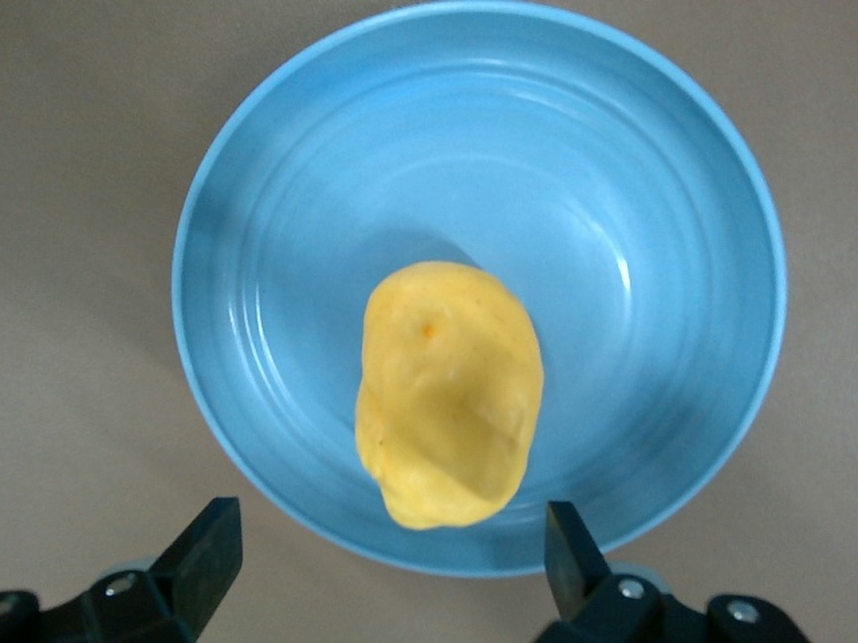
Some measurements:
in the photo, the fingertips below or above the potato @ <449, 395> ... Below.
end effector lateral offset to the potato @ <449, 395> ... 16 mm right.
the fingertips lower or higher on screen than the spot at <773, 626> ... Higher.
